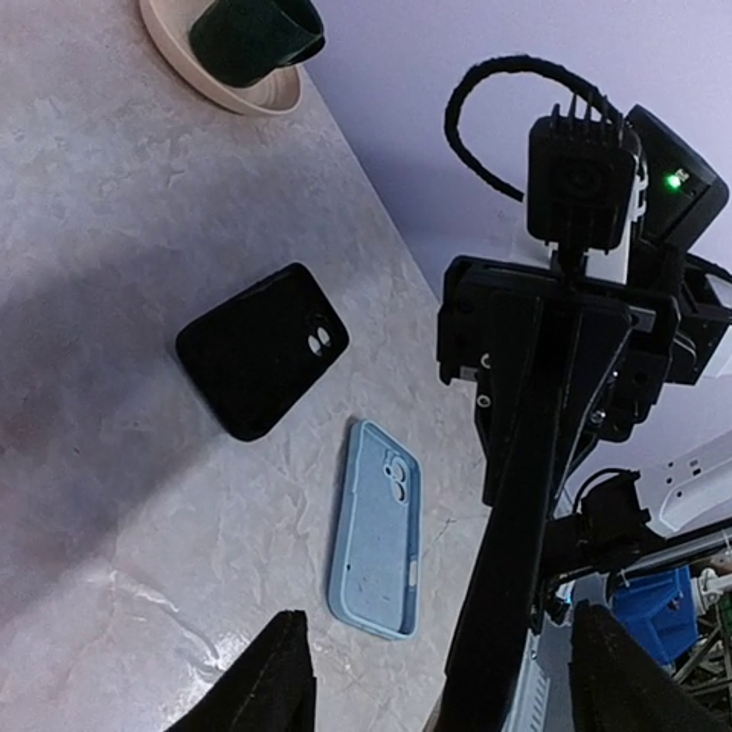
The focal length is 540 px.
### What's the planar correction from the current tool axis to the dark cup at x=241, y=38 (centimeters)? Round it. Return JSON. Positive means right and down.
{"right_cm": -15, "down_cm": -16}

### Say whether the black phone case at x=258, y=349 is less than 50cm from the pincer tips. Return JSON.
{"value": true}

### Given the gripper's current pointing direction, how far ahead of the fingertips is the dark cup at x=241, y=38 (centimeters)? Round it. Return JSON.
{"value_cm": 37}

